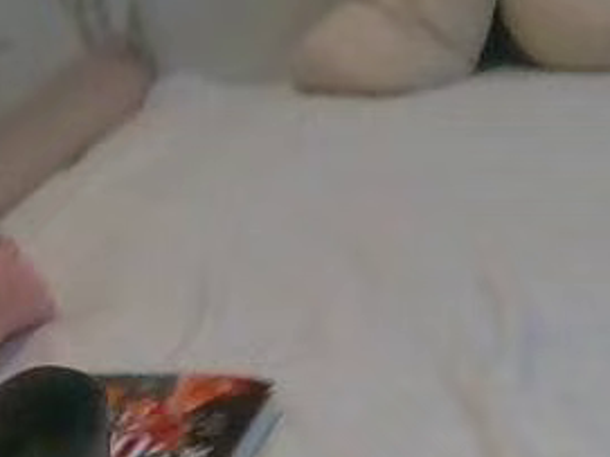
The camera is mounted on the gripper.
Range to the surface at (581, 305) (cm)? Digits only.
56.6
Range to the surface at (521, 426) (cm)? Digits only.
44.3
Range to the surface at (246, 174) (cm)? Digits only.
91.5
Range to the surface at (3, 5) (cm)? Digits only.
106.8
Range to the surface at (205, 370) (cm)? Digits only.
52.8
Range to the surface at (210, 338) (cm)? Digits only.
57.0
